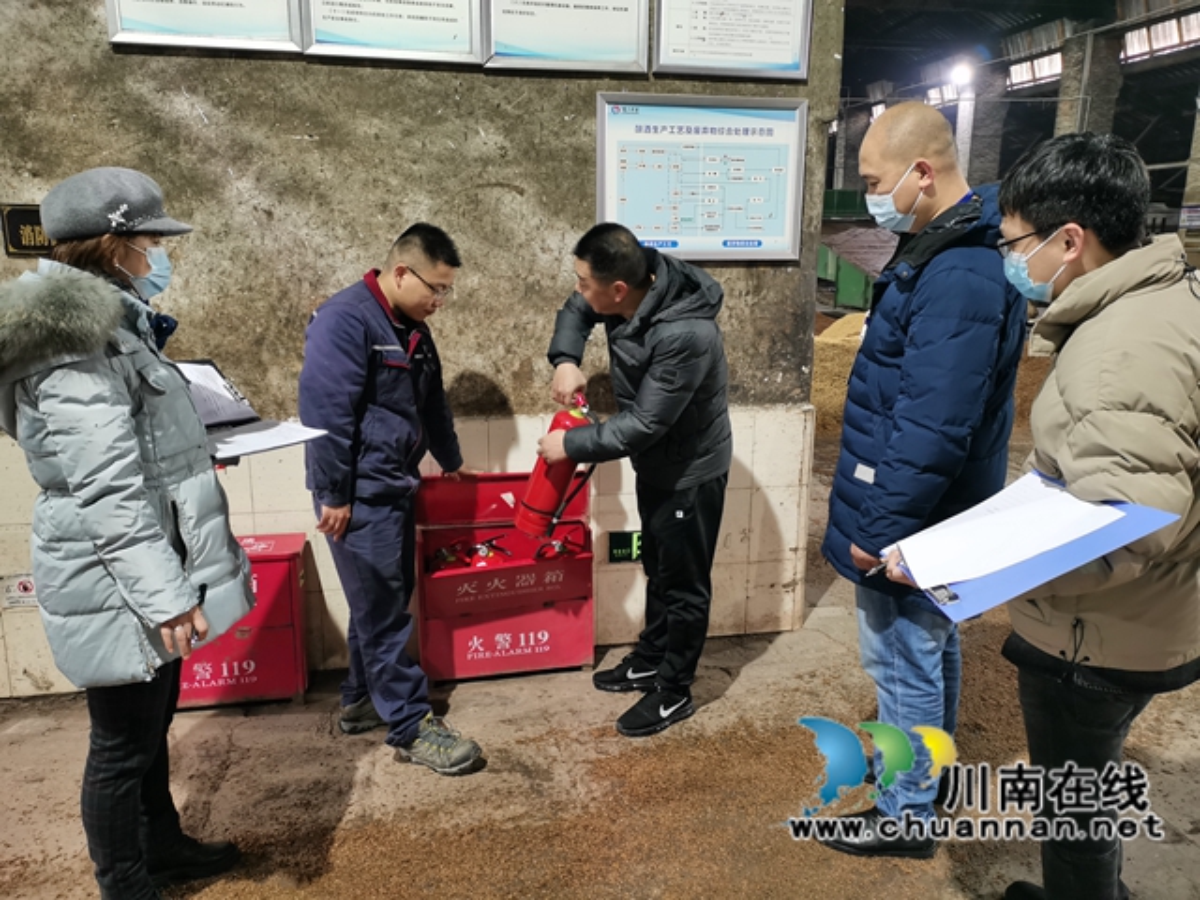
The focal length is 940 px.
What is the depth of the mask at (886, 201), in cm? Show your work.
Edge pixels: (916, 163), (888, 231)
True size ≈ 16.3 cm
Size in pixels = sqrt((916 - 888)^2 + (231 - 163)^2) = 74 px
Distance from the camera = focal length * true size / size in pixels = 940 * 16.3 / 74 = 207.1 cm
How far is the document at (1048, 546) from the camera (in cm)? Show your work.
Edge pixels: (946, 615), (1169, 512)
True size ≈ 37.8 cm
Size in pixels = sqrt((1169 - 946)^2 + (615 - 512)^2) = 246 px
Distance from the camera = focal length * true size / size in pixels = 940 * 37.8 / 246 = 144.4 cm
